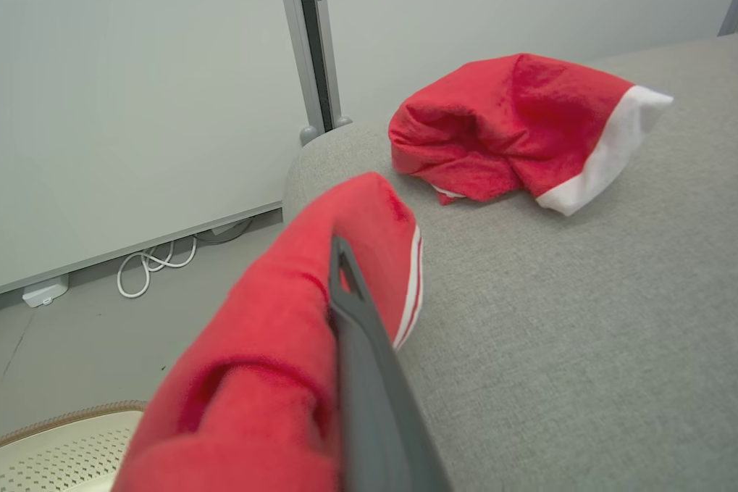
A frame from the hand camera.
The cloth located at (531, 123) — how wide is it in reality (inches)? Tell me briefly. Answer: 3.8in or so.
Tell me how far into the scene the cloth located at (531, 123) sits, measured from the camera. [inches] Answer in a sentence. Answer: The camera is 10.2in from the cloth located at (531, 123).
